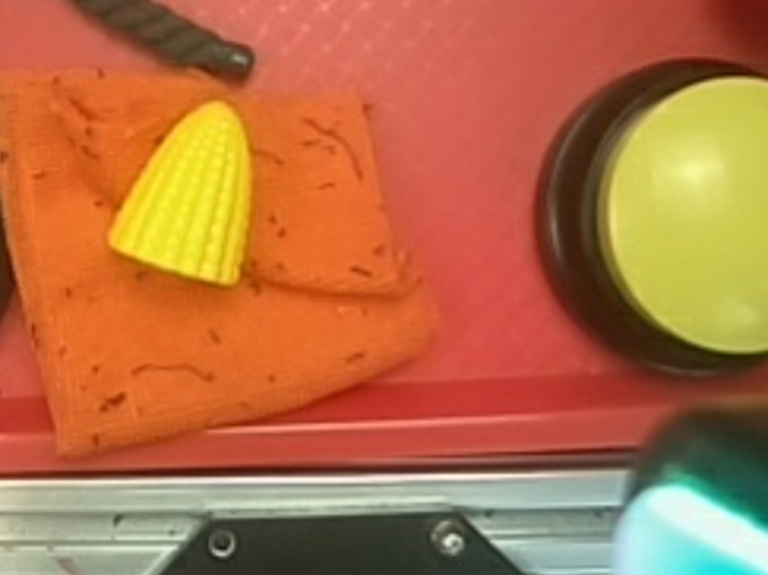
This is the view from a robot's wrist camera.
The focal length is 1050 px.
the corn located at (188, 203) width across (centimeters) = 3
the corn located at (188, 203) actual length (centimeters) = 4
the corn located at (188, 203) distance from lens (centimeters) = 25
